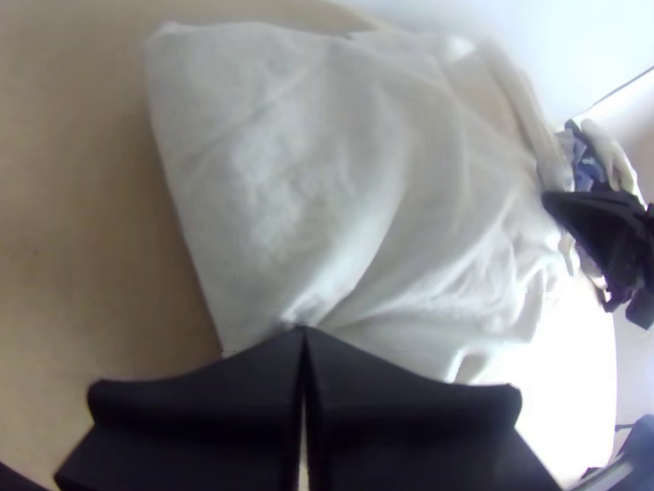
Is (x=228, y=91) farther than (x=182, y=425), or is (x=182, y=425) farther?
(x=228, y=91)

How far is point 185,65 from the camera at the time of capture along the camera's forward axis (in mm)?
103

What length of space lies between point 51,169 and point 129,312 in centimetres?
8.2

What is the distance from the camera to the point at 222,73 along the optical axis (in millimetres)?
107

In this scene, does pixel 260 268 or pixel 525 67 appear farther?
pixel 525 67

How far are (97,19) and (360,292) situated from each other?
0.248m

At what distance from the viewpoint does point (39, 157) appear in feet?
0.345

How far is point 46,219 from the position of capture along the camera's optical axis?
102 millimetres

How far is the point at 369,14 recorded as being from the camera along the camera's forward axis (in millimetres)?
394

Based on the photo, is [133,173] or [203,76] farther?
[133,173]

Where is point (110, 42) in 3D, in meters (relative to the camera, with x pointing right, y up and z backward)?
(-0.135, 0.132, -0.139)

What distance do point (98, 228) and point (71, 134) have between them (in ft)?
0.185

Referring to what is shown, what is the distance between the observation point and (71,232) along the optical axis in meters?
0.107

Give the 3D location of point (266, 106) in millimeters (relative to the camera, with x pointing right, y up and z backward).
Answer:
(-23, 54, -113)

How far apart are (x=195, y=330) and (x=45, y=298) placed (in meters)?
0.070

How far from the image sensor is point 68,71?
4.76 inches

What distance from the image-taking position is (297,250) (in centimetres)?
11.3
